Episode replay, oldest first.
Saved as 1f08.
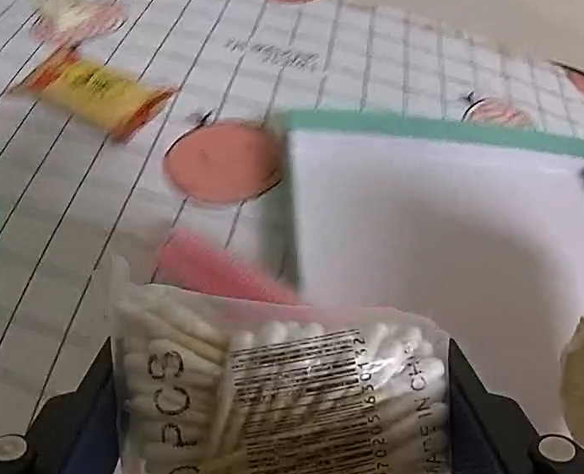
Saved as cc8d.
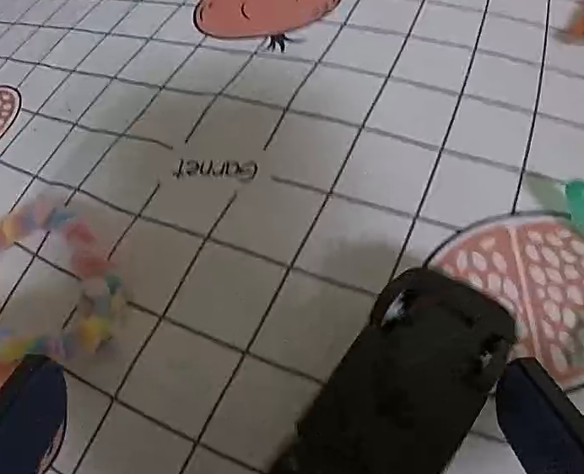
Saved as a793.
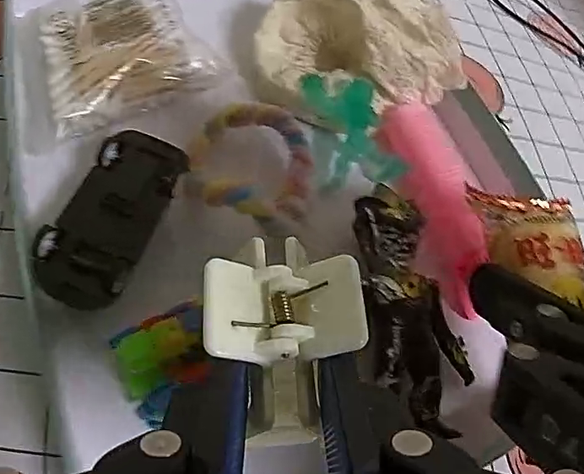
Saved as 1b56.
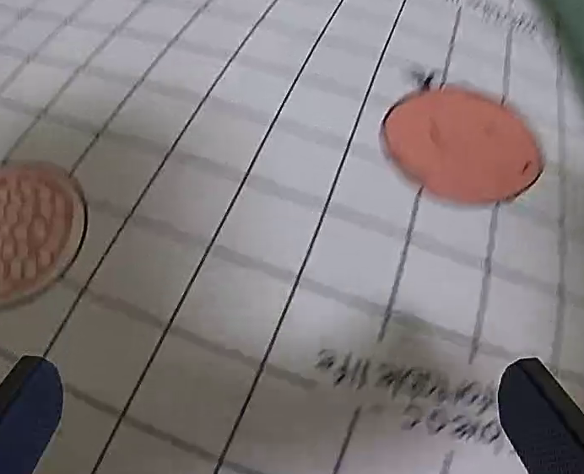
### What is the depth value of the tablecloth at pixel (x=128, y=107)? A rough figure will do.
191 mm

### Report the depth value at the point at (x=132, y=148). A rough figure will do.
180 mm

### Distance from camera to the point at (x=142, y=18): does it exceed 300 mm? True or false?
false

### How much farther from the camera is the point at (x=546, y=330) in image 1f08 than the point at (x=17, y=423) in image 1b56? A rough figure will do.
176 mm

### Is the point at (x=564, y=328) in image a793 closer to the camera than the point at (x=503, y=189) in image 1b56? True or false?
true

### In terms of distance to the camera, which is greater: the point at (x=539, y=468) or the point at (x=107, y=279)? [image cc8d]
the point at (x=107, y=279)

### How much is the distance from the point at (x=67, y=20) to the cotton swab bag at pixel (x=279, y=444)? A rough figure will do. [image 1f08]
361 mm

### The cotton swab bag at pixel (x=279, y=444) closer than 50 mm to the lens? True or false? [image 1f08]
false

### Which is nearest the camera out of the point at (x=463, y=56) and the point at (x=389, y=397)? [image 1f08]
the point at (x=389, y=397)

